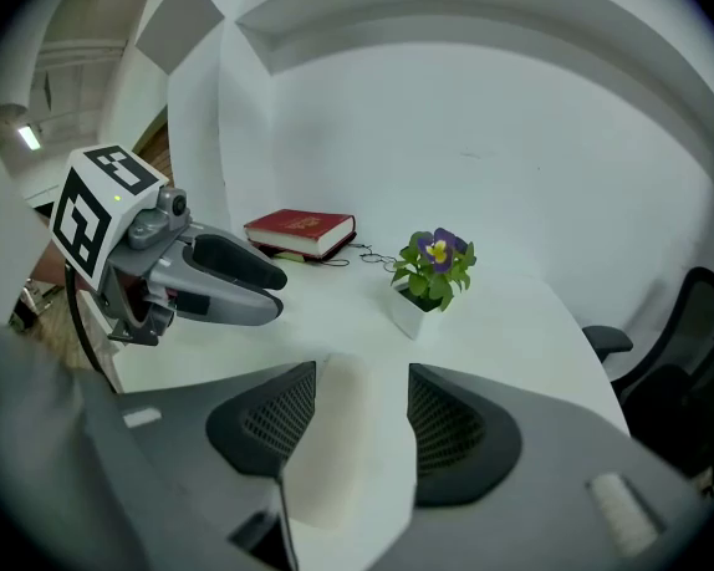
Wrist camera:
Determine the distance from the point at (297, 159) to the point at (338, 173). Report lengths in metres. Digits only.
0.14
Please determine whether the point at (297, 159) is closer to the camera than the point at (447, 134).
No.
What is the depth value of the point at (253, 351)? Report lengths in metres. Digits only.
0.25
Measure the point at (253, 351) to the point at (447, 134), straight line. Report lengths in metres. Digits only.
0.55
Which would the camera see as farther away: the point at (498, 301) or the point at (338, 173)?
point at (338, 173)
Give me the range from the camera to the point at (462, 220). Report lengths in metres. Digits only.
0.40
